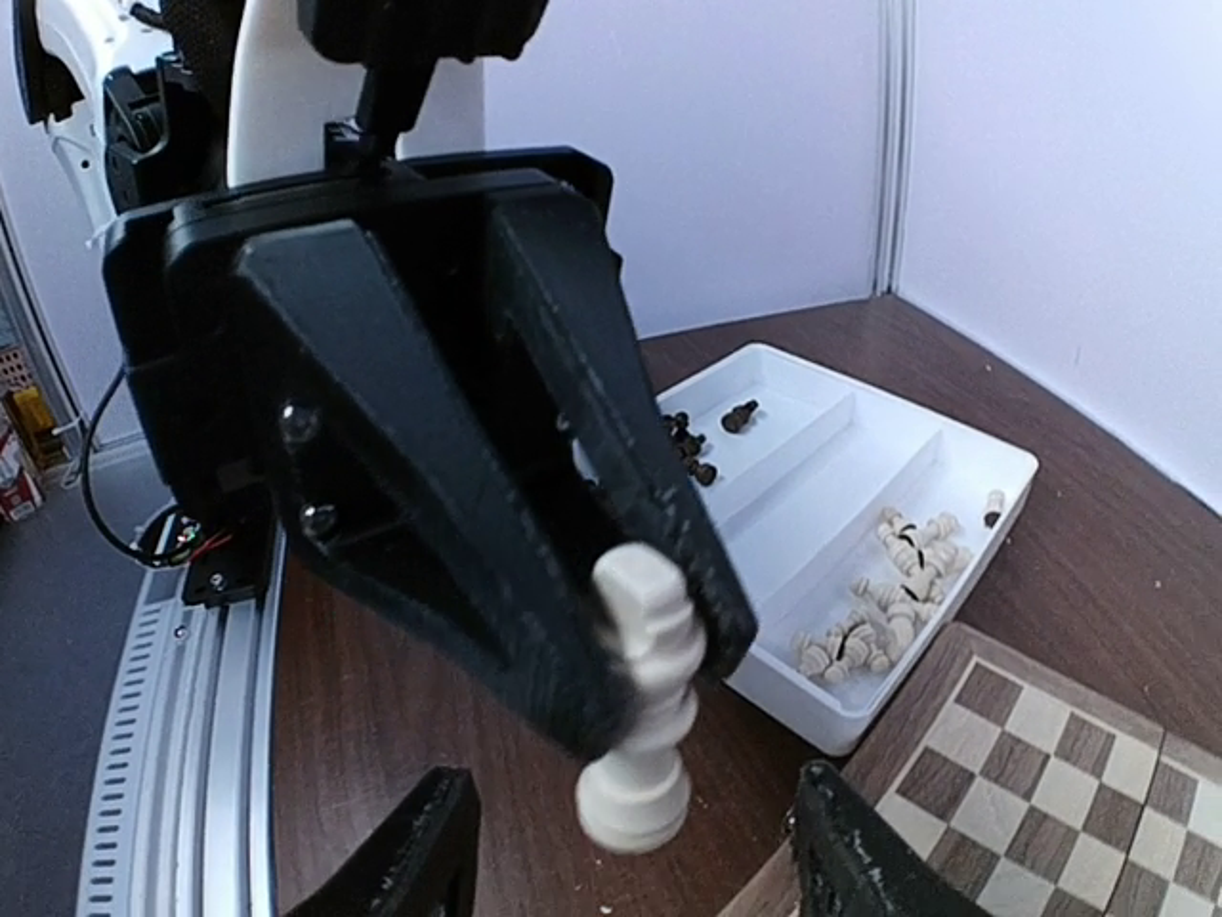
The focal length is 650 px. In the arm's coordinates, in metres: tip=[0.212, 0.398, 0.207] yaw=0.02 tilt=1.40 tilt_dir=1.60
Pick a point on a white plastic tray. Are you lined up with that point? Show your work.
White plastic tray: at (833, 449)
Where the gripper would land if it went straight down: (630, 800)
Offset right in the picture ≈ 0.152 m
Offset up in the picture ≈ 0.363 m
Picture right, in the arm's axes = (cos(yaw), sin(yaw)) = (cos(0.02), sin(0.02)) = (1.000, 0.020)
Picture up, in the arm's axes = (-sin(yaw), cos(yaw)) = (-0.020, 1.000)
Move = offset right · picture right + offset up · picture up = 0.152 · (1.000, 0.020) + 0.363 · (-0.020, 1.000) = (0.145, 0.366) m
Target = tip + move = (0.212, 0.398) + (0.145, 0.366) = (0.357, 0.764) m
Length of the move = √(0.145² + 0.366²) = 0.394 m
Lined up (within 0.02 m)? 0.394 ≥ 0.02, so no
